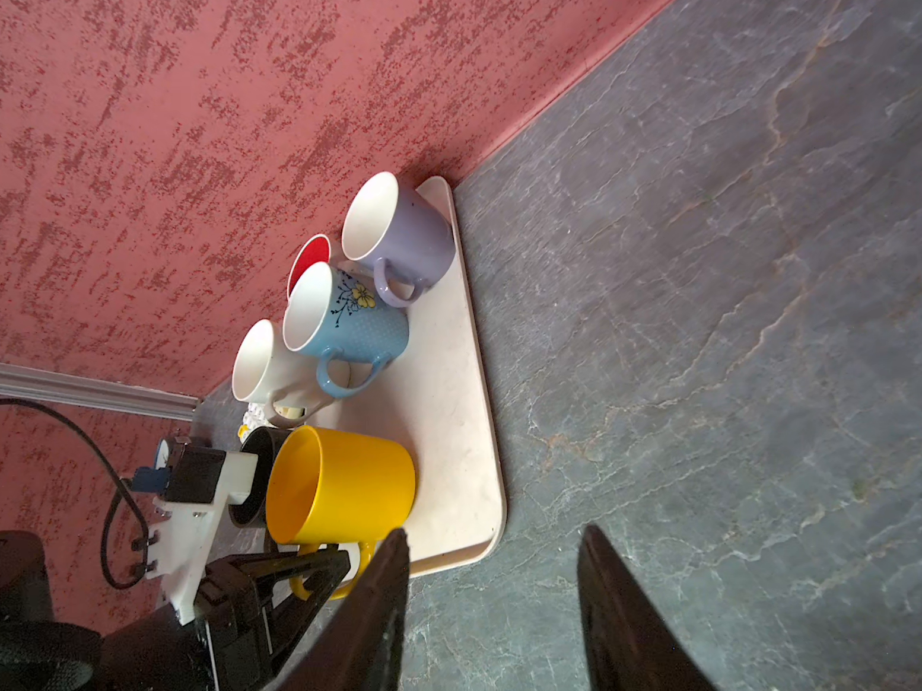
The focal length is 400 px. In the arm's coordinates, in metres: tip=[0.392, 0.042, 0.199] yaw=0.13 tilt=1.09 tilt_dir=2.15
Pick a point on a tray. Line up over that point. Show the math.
Tray: at (467, 374)
Going straight down, the gripper lands at: (694, 541)
Gap right in the image ≈ -0.161 m
Gap up in the image ≈ 0.127 m
Image right, in the arm's axes = (cos(yaw), sin(yaw)) = (cos(0.13), sin(0.13)) = (0.992, 0.130)
Image up, in the arm's axes = (-sin(yaw), cos(yaw)) = (-0.130, 0.992)
Move = gap right × image right + gap up × image up = -0.161 × (0.992, 0.130) + 0.127 × (-0.130, 0.992) = (-0.176, 0.105) m
New position = tip + move = (0.392, 0.042) + (-0.176, 0.105) = (0.216, 0.147) m
Distance to move = √((-0.176)² + 0.105²) = 0.205 m
Lined up to begin with (within 0.02 m)? 0.205 ≥ 0.02, so no
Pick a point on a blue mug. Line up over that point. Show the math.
Blue mug: at (356, 330)
Going straight down, the gripper lands at: (694, 541)
Gap right in the image ≈ -0.236 m
Gap up in the image ≈ 0.165 m
Image right, in the arm's axes = (cos(yaw), sin(yaw)) = (cos(0.13), sin(0.13)) = (0.992, 0.130)
Image up, in the arm's axes = (-sin(yaw), cos(yaw)) = (-0.130, 0.992)
Move = gap right × image right + gap up × image up = -0.236 × (0.992, 0.130) + 0.165 × (-0.130, 0.992) = (-0.256, 0.133) m
New position = tip + move = (0.392, 0.042) + (-0.256, 0.133) = (0.136, 0.175) m
Distance to move = √((-0.256)² + 0.133²) = 0.288 m
Lined up to begin with (within 0.02 m)? 0.288 ≥ 0.02, so no
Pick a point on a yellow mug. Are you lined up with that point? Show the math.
Yellow mug: at (350, 485)
Going straight down, the gripper lands at: (694, 541)
Gap right in the image ≈ -0.215 m
Gap up in the image ≈ 0.037 m
Image right, in the arm's axes = (cos(yaw), sin(yaw)) = (cos(0.13), sin(0.13)) = (0.992, 0.130)
Image up, in the arm's axes = (-sin(yaw), cos(yaw)) = (-0.130, 0.992)
Move = gap right × image right + gap up × image up = -0.215 × (0.992, 0.130) + 0.037 × (-0.130, 0.992) = (-0.218, 0.009) m
New position = tip + move = (0.392, 0.042) + (-0.218, 0.009) = (0.174, 0.051) m
Distance to move = √((-0.218)² + 0.009²) = 0.218 m
Lined up (within 0.02 m)? 0.218 ≥ 0.02, so no
